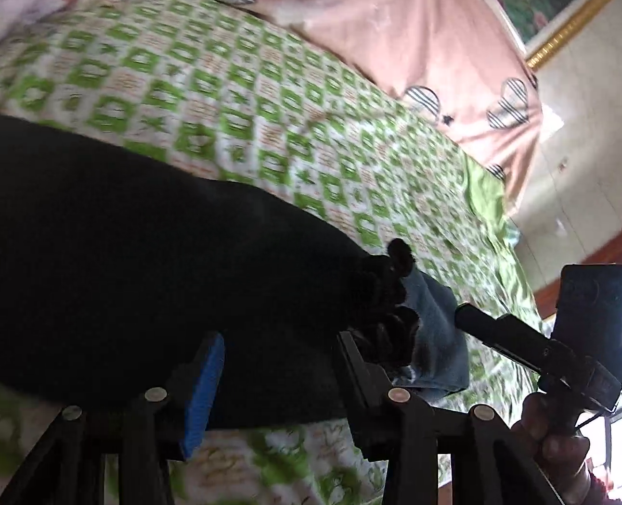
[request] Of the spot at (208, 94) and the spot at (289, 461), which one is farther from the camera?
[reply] The spot at (208, 94) is more distant.
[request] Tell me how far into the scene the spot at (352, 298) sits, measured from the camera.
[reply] The camera is 22.2 cm from the spot at (352, 298).
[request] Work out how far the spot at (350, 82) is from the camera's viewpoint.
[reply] Its depth is about 49.1 cm.
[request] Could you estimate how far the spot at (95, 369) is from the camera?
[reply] It's 9.6 cm away.
